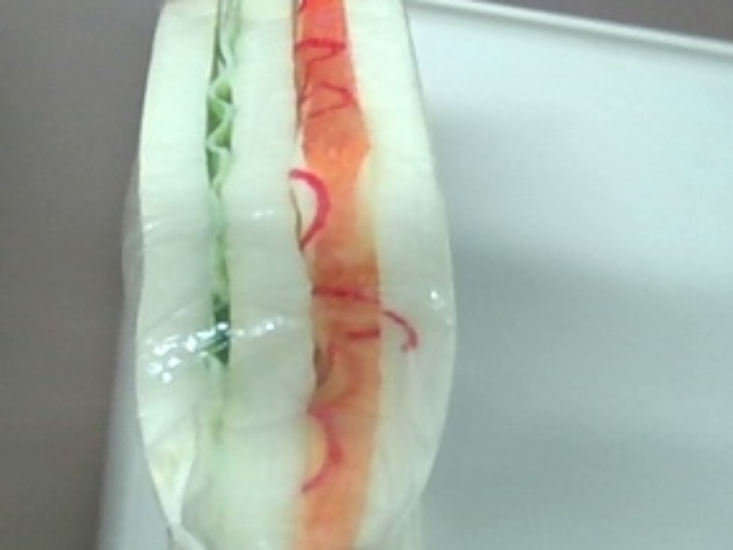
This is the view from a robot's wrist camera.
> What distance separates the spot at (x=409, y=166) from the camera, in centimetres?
Approximately 15.2 centimetres.
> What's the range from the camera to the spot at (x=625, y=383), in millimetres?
Approximately 361 millimetres.
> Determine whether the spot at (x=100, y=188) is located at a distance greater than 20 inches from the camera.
No.
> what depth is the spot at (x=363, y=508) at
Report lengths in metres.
Approximately 0.133 metres.
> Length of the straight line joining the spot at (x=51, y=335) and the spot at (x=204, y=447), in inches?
Approximately 9.8 inches.
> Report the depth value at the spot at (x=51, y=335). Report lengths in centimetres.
Approximately 36.6 centimetres.
